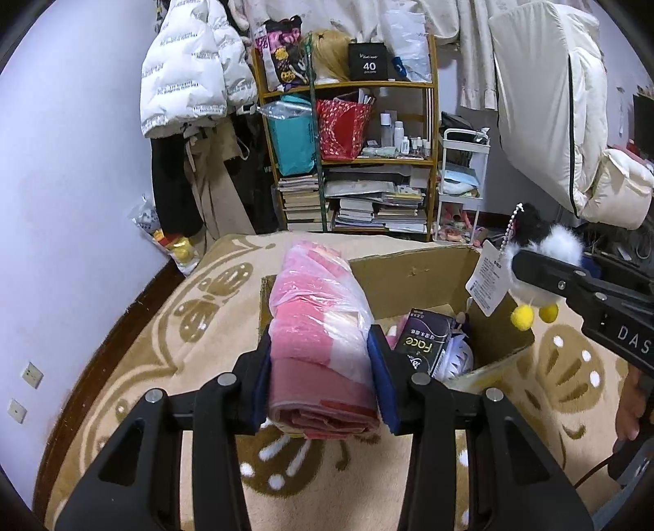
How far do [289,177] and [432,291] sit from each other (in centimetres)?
85.8

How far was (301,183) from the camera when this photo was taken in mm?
998

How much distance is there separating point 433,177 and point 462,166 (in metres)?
0.240

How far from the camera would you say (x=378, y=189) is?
1029 mm

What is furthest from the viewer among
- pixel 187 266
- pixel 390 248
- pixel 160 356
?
pixel 187 266

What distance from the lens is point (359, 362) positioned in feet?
0.313

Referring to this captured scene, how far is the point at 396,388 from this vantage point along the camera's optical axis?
2.87 inches

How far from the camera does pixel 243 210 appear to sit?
105.4 centimetres

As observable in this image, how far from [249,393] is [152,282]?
1.289 m

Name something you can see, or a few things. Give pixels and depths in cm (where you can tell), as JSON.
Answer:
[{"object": "clear plastic bag", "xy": [321, 326]}, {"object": "beige patterned carpet", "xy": [196, 326], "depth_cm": 36.7}, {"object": "cluttered wooden shelf", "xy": [360, 159], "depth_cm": 93.9}, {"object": "open cardboard box", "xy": [413, 265], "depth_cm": 27.1}, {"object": "plush", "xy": [548, 245]}, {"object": "dark packet", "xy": [423, 347], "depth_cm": 21.1}]

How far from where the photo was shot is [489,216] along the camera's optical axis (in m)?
1.189

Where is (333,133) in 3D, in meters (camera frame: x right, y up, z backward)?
(0.038, 0.519, -0.884)

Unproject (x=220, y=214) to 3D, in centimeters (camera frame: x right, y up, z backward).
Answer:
(-45.9, 23.3, -104.6)

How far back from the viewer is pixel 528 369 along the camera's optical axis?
0.231m

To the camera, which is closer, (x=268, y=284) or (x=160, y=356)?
(x=268, y=284)

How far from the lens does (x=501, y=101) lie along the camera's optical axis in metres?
0.649

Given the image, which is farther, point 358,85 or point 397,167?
point 397,167

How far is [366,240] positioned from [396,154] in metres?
0.613
